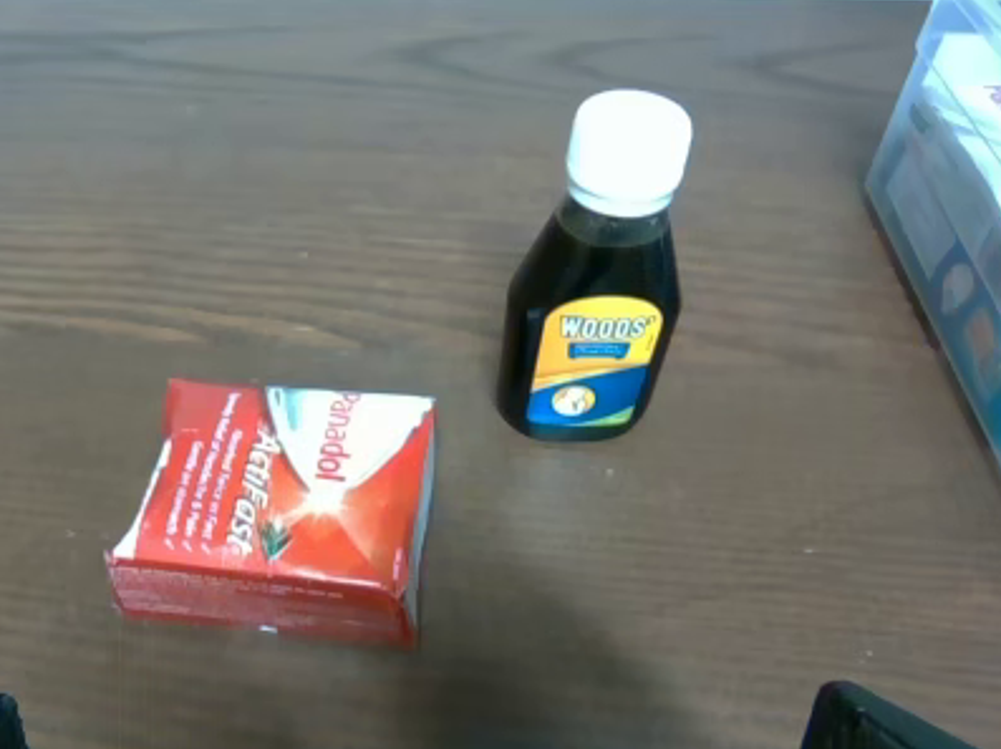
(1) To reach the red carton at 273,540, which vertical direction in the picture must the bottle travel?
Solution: Down
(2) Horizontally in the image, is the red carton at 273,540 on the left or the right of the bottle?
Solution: Left
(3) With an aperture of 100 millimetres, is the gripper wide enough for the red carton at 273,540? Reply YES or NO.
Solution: YES
